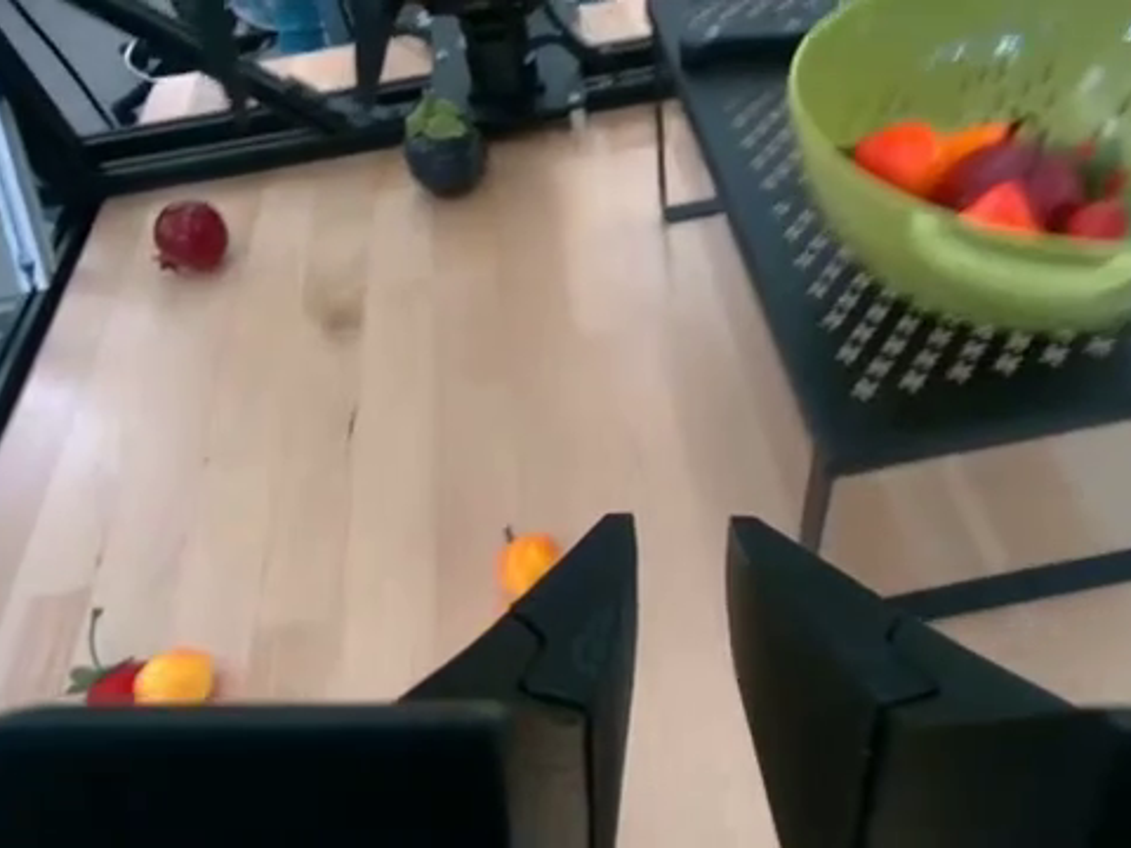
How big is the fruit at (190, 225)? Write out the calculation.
Physical span ≈ 4.8 cm
Edge pixels: (190, 201), (190, 269)
Span in the image = 269 - 201 = 68 px
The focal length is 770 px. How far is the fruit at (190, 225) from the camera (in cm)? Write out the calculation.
Distance from the camera = focal length × physical span / span in the image = 770 × 4.8 / 68 = 54.4 cm
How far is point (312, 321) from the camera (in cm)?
51.7
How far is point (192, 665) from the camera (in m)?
0.354
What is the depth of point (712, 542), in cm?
39.1
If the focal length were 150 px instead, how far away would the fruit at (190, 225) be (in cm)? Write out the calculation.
Distance from the camera = focal length × physical span / span in the image = 150 × 4.8 / 68 = 10.6 cm
